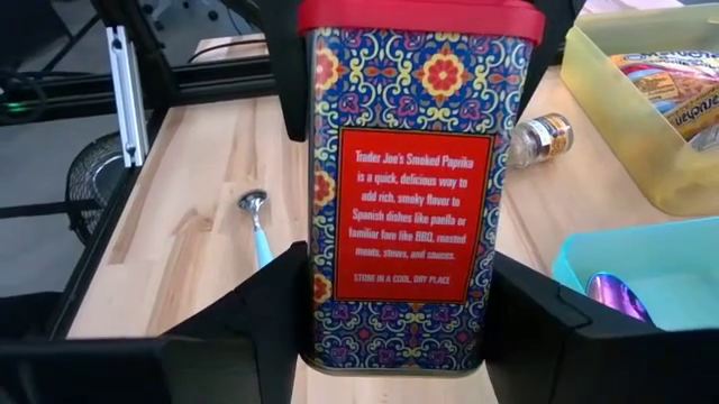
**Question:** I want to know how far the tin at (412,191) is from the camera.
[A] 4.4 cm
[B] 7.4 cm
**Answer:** [B]

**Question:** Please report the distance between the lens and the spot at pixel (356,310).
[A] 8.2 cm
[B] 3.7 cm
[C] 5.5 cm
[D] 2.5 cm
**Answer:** [A]

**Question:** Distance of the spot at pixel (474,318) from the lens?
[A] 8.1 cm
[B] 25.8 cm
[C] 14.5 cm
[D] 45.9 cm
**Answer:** [A]

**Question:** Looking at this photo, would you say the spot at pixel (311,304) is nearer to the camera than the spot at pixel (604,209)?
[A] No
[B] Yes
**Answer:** [B]

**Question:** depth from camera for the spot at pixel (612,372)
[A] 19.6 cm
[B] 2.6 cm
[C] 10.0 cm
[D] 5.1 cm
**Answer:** [D]

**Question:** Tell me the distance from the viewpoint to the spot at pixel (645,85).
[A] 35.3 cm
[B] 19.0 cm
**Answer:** [A]

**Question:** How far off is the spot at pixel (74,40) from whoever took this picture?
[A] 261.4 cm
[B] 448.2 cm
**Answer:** [A]

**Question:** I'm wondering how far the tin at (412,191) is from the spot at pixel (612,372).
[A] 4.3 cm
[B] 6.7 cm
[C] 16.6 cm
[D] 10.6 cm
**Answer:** [A]

